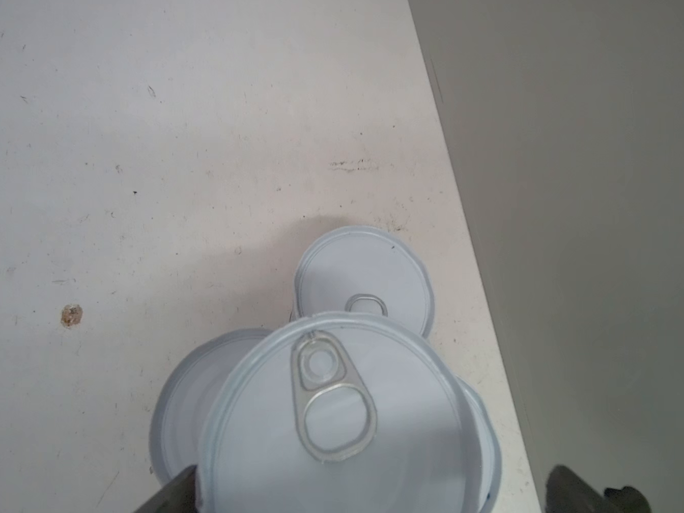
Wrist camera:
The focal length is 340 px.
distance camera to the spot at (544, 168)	20.0 cm.
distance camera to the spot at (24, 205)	22.5 cm.
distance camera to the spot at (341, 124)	29.8 cm.
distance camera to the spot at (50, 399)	18.4 cm.
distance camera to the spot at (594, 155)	16.9 cm.
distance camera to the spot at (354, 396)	8.7 cm.
